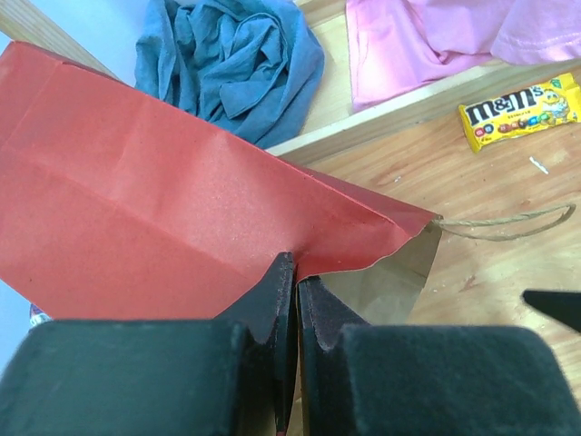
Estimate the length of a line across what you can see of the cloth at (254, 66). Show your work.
Real size ~ 23.1 cm
Edges: (145, 23), (315, 90)
Size in the image = sqrt((315 - 145)**2 + (90 - 23)**2) = 183 px
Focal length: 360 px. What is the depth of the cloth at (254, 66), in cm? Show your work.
Depth = focal length * real size / size in the image = 360 * 23.1 / 183 = 45.4 cm
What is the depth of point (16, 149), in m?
0.193
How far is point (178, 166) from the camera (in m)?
0.172
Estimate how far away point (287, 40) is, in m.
0.443
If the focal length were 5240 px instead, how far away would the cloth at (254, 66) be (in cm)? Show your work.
Depth = focal length * real size / size in the image = 5240 * 23.1 / 183 = 661.4 cm
